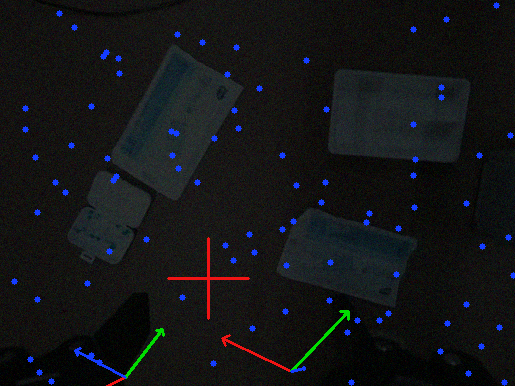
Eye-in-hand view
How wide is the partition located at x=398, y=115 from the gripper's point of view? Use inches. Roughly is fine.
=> About 6 inches.
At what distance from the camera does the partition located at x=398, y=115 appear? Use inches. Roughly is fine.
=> About 23 inches.
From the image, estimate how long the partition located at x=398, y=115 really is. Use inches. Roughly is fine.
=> About 9 inches.
